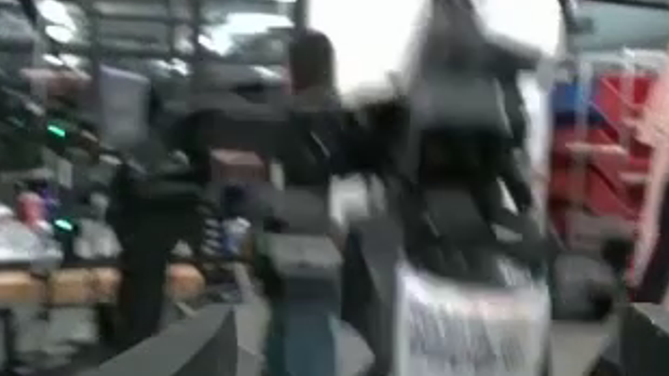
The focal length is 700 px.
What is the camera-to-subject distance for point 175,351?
0.088 metres

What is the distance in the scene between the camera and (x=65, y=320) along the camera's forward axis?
2.802m

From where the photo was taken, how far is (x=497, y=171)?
349 mm

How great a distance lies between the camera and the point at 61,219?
212.6 centimetres

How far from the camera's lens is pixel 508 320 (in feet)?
0.883

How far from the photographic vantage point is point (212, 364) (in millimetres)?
92

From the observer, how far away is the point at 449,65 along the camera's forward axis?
1.170ft
